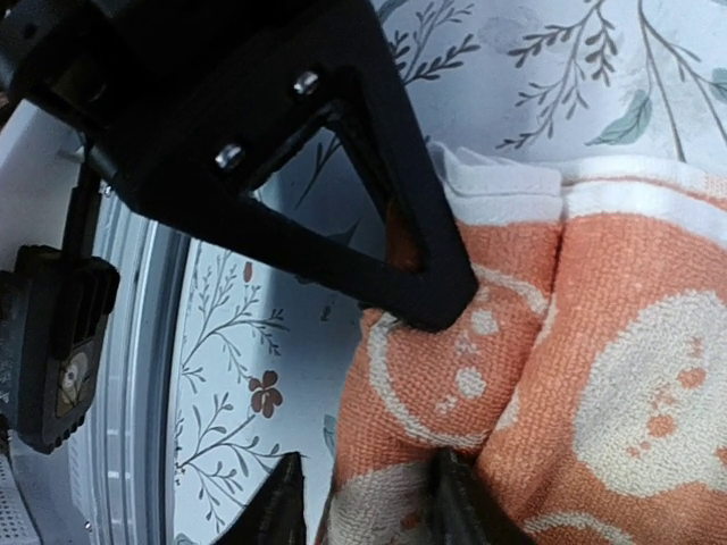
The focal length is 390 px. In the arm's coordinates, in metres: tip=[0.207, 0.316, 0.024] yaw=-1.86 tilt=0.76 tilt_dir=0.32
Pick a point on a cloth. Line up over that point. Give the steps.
Cloth: pixel (576, 380)
Where the gripper would land: (370, 467)
Gap right in the image ≈ 0.051 m
Gap up in the image ≈ 0.024 m
Image right, in the arm's axes = (cos(yaw), sin(yaw)) = (cos(-1.86), sin(-1.86)) = (-0.285, -0.958)
Image up, in the arm's axes = (-sin(yaw), cos(yaw)) = (0.958, -0.285)
Move = gap right × image right + gap up × image up = 0.051 × (-0.285, -0.958) + 0.024 × (0.958, -0.285) = (0.008, -0.056) m
Target = tip + move = (0.207, 0.316) + (0.008, -0.056) = (0.215, 0.260) m
Distance to move = √(0.008² + (-0.056)²) = 0.057 m
Already lined up (within 0.02 m)? 0.057 ≥ 0.02, so no
